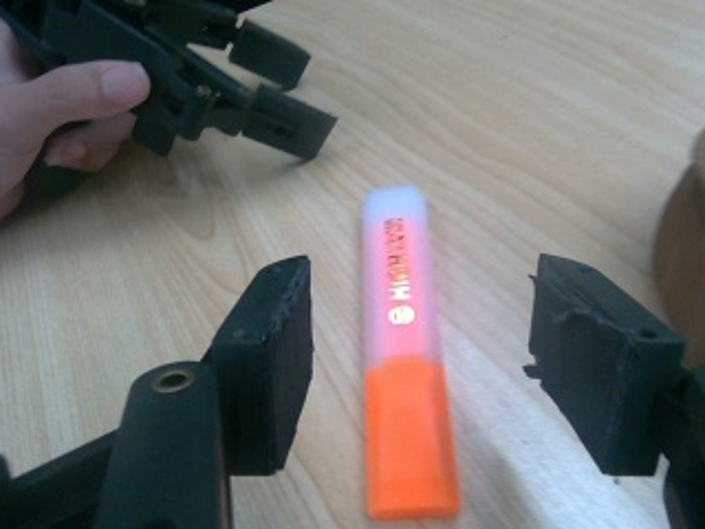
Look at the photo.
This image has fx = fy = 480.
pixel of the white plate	No white plate in view
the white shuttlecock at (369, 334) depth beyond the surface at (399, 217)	Not visible
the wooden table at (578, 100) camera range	232 mm
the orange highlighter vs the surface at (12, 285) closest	The orange highlighter
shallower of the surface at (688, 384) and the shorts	Not in frame
